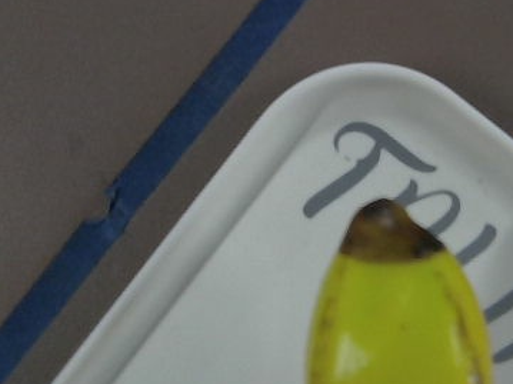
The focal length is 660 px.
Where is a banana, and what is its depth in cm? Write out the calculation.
Position in the image: (400, 379)
Endpoints: (312, 324), (485, 324)
Span in the image = 485 - 312 = 173 px
Physical span ~ 4.0 cm
Distance from the camera = focal length * physical span / span in the image = 660 * 4.0 / 173 = 15.3 cm
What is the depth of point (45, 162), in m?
0.178
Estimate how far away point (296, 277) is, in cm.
17.5
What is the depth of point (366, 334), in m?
0.140
